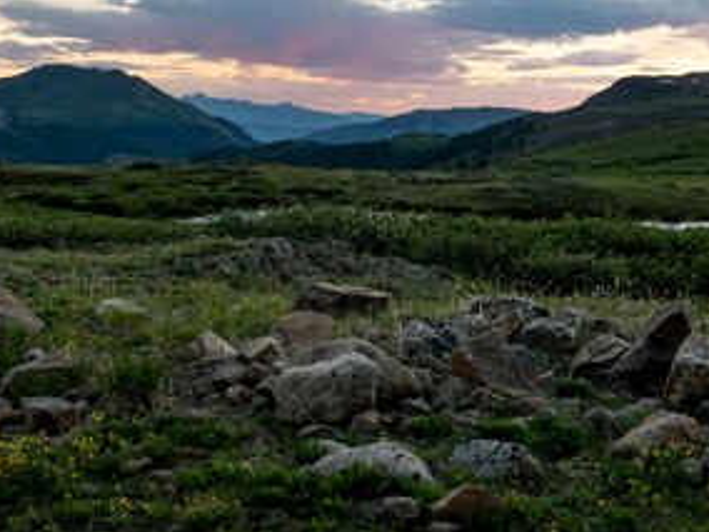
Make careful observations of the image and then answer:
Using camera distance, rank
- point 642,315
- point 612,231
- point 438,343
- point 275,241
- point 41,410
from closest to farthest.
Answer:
point 41,410
point 438,343
point 642,315
point 275,241
point 612,231

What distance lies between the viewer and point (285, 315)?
21.9 meters

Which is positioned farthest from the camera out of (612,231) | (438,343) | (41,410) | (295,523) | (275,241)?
(612,231)

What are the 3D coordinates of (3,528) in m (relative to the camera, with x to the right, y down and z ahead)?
(-4.36, 3.26, 12.07)

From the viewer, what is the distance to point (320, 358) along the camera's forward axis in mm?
17904

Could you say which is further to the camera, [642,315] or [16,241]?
[16,241]

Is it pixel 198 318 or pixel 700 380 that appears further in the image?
pixel 198 318

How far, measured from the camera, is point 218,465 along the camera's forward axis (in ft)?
45.1

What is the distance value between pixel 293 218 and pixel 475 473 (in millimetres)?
32030

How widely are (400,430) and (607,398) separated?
466cm

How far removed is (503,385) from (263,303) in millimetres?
8596

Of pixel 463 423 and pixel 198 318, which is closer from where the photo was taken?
pixel 463 423

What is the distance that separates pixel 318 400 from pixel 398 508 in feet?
12.5

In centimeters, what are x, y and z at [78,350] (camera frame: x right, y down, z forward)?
(-534, 165, 1878)

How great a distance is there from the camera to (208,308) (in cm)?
2366

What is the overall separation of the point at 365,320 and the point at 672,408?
24.9ft

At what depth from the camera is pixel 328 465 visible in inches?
539

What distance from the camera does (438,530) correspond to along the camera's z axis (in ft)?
40.1

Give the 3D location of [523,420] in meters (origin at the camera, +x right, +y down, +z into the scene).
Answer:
(2.89, 2.66, 16.63)

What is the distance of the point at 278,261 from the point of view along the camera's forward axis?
33187 mm

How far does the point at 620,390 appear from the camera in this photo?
19051 millimetres

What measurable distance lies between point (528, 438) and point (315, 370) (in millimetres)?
3710

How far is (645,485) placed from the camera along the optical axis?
1384 centimetres
